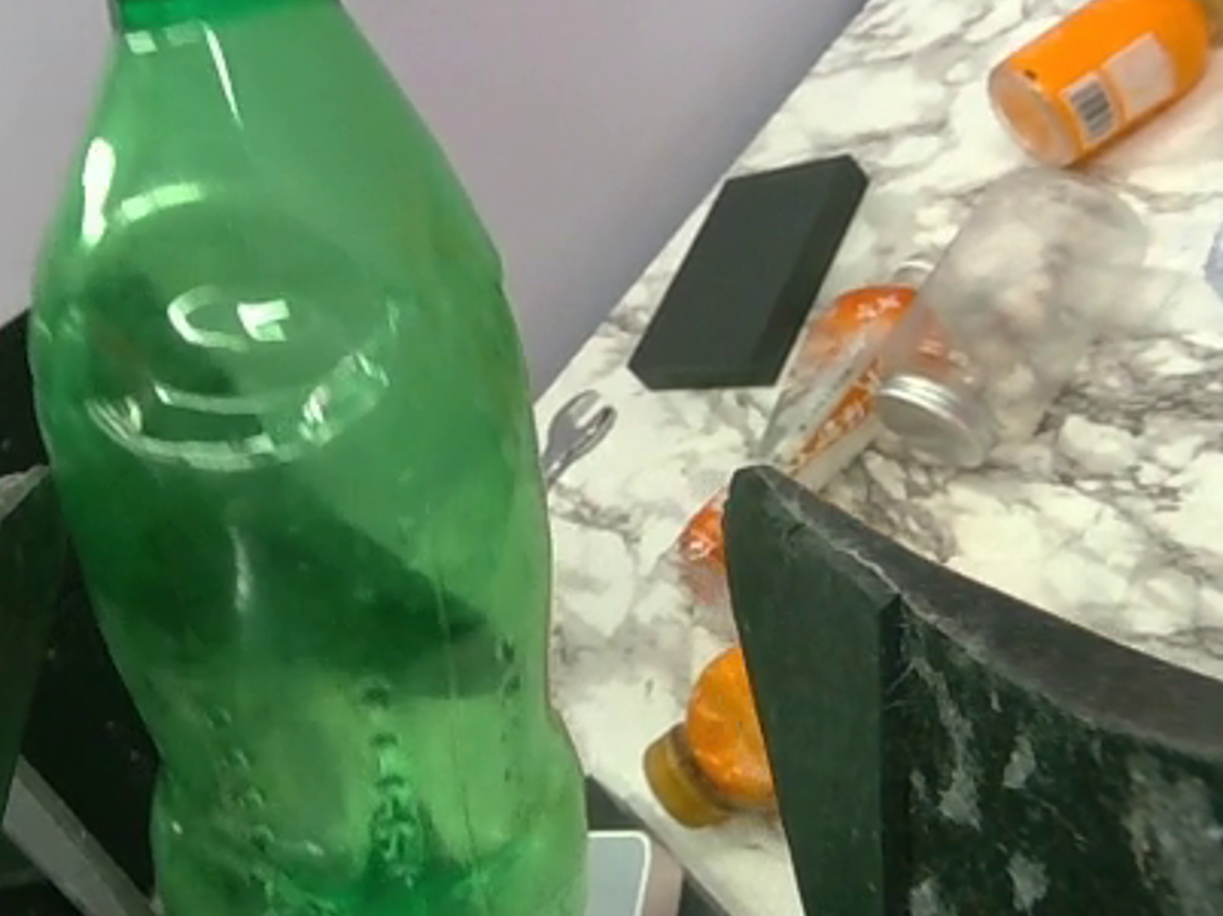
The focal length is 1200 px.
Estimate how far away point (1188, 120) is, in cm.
57.9
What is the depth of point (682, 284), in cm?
75.3
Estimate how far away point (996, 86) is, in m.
0.617
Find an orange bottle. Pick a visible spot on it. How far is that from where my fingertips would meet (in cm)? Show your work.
Where the fingertips would meet: at (388, 497), depth ≈ 14.9 cm
Orange bottle: at (1111, 65), depth ≈ 57.1 cm
Ahead = object depth - fingertip depth = 57.1 - 14.9 = 42.2 cm
Right of the fingertips ≈ 33.3 cm
Down from the fingertips ≈ -15.2 cm
Distance = √(ahead² + right² + down²) = √(42.2² + 33.3² + (-15.2)²) = 55.9 cm
